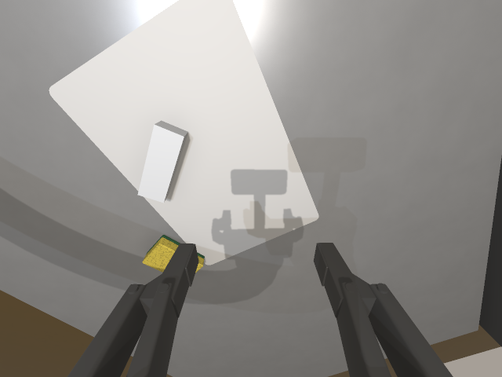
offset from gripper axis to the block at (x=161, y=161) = left by 125 millimeters, up by 5 millimeters
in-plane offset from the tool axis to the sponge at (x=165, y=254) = left by 157 millimeters, down by 168 millimeters
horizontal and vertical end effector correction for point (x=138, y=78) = left by 143 millimeters, up by 102 millimeters
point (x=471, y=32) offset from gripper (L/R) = right by 272 millimeters
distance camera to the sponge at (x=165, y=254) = 347 millimeters
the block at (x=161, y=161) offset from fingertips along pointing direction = 155 millimeters
